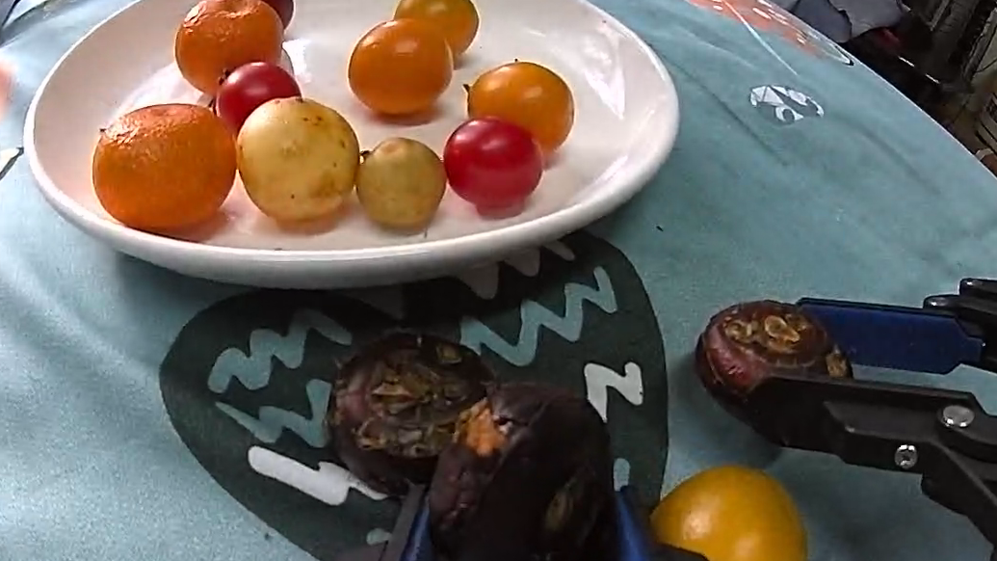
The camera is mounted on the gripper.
If this scene were split into depth-ordered layers for compositing, would the layer for the red tomato near (491, 157) sit below the layer for the dark wrinkled fruit near (523, 479)? yes
If a printer prints this photo starting from its top edge, which of the red tomato near (491, 157) or the dark wrinkled fruit near (523, 479) gets printed first? the red tomato
